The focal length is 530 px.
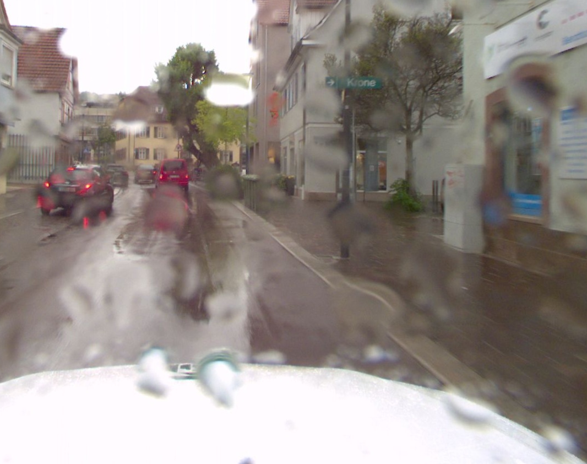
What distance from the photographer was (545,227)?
815 centimetres

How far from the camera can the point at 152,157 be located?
7294cm

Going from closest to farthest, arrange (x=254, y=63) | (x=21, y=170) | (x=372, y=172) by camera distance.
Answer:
(x=372, y=172) → (x=21, y=170) → (x=254, y=63)

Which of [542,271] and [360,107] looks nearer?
[542,271]

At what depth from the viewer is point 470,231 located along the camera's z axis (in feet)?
32.2

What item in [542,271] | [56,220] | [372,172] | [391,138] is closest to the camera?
[542,271]

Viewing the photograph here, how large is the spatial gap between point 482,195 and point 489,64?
2.14 m

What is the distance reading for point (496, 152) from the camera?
31.2ft

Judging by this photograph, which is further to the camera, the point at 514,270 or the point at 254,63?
the point at 254,63

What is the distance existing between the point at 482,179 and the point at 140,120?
6777 cm

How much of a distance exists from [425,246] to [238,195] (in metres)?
13.9

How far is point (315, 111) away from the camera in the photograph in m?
21.5

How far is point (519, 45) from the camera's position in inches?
332

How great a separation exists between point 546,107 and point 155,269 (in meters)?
5.77

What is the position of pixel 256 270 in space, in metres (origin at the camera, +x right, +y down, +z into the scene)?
(-0.60, 0.53, 7.79)

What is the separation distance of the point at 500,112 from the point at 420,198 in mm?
10184

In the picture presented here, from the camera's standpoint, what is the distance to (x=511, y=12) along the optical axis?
28.4 ft

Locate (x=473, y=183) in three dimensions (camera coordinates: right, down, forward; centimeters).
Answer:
(288, -85, 975)

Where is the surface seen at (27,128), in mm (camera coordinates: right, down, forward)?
(-16487, -6196, 29991)

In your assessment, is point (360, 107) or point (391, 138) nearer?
point (360, 107)

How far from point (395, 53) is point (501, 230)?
10.3 metres

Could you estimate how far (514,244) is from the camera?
29.3 ft

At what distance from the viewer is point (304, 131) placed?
21941 mm
